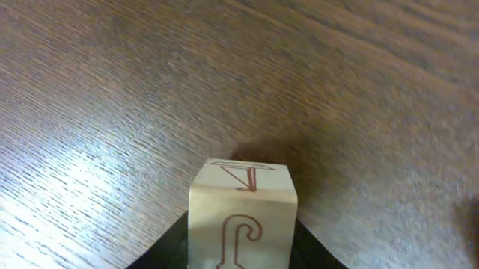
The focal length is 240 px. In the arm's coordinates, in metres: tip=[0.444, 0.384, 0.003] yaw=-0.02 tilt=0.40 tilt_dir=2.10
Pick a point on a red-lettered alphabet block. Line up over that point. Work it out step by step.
Red-lettered alphabet block: pixel (243, 202)
Spot straight below the gripper: (236, 222)
Gap right in the picture ≈ 0.008 m
Gap up in the picture ≈ 0.019 m
Picture right, in the arm's axes = (cos(yaw), sin(yaw)) = (cos(-0.02), sin(-0.02)) = (1.000, -0.020)
Picture up, in the arm's axes = (-sin(yaw), cos(yaw)) = (0.020, 1.000)
Move = gap right × picture right + gap up × picture up = 0.008 × (1.000, -0.020) + 0.019 × (0.020, 1.000) = (0.008, 0.019) m
Goal = tip + move = (0.444, 0.384) + (0.008, 0.019) = (0.452, 0.403) m
Length of the move = √(0.008² + 0.019²) = 0.021 m
Lined up already (within 0.02 m)? 0.021 ≥ 0.02, so no
